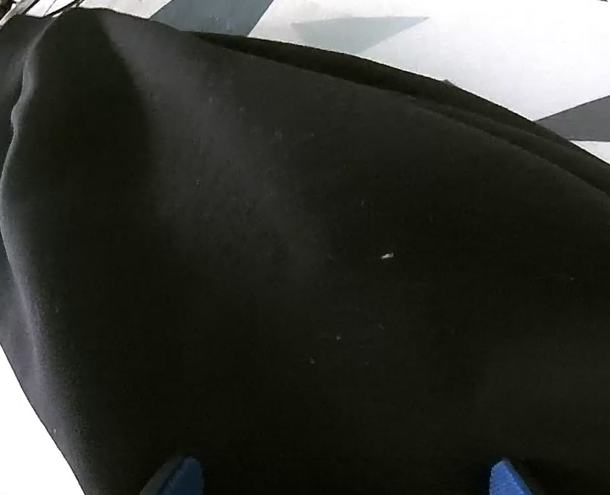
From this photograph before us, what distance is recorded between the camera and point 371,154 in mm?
112

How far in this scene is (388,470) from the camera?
9.4cm

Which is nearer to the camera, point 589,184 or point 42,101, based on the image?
point 589,184

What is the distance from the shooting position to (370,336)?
10.4 centimetres

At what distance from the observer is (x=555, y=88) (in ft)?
0.38

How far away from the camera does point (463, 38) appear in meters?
0.13

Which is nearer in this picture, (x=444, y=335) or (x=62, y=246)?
(x=444, y=335)

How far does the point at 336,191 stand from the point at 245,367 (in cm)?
5.5

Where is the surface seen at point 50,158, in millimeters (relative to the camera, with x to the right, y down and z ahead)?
(-103, -42, 142)

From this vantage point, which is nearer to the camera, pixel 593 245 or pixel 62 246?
pixel 593 245

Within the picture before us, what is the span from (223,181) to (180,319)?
0.04m

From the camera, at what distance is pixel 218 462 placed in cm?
10.2

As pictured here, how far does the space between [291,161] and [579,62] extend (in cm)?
11.1

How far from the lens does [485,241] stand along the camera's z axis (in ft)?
0.33

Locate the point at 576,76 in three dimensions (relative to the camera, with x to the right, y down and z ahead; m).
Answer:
(0.092, -0.067, 0.113)

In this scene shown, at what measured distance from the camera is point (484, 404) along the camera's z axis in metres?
0.09

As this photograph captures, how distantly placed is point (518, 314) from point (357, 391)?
0.156 ft

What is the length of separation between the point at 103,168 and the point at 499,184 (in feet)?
0.44

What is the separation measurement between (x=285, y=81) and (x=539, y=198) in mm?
86

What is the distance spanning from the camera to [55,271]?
127 millimetres

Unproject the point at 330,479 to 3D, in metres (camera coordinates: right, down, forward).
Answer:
(0.006, 0.061, 0.096)
